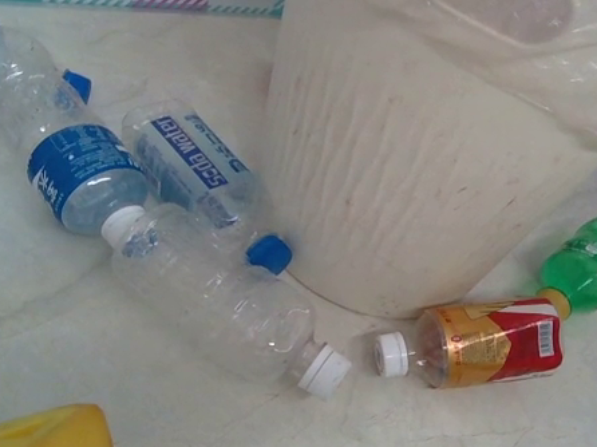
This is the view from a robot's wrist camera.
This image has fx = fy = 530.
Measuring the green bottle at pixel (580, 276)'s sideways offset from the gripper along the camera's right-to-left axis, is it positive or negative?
Negative
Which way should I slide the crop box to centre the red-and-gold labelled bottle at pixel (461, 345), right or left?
Right
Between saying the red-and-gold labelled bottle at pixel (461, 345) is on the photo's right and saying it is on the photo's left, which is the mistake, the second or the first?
The second
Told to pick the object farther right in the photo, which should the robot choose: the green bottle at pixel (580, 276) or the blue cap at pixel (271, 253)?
The green bottle
